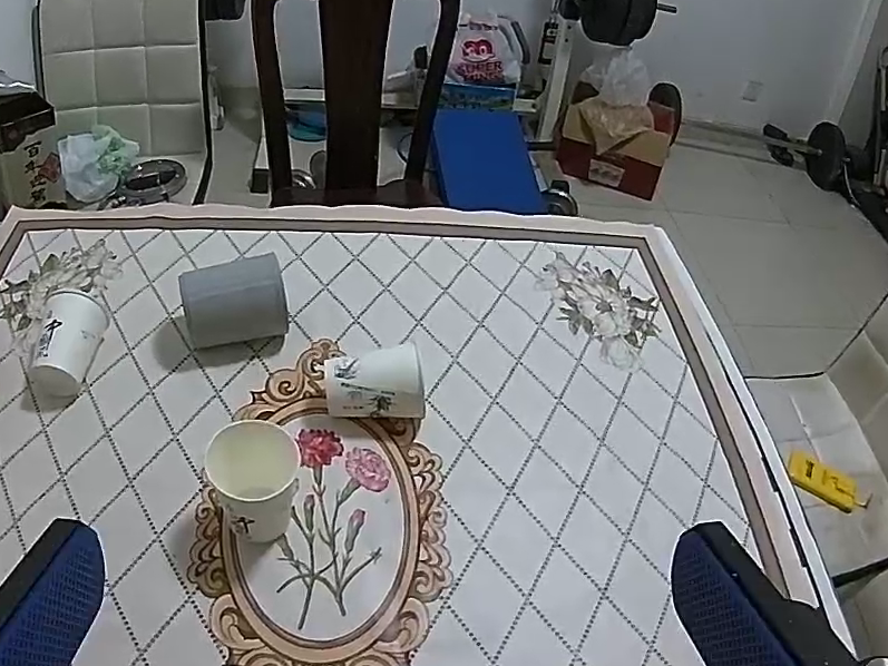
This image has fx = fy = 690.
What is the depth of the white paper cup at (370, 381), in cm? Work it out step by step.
True size ≈ 8.6 cm
Opposite edges: (324, 381), (423, 381)
Apparent size = 423 - 324 = 99 px
Depth = focal length · true size / apparent size = 690 · 8.6 / 99 = 59.9 cm
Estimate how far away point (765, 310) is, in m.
1.878
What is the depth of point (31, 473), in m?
0.552
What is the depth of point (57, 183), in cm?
120.6
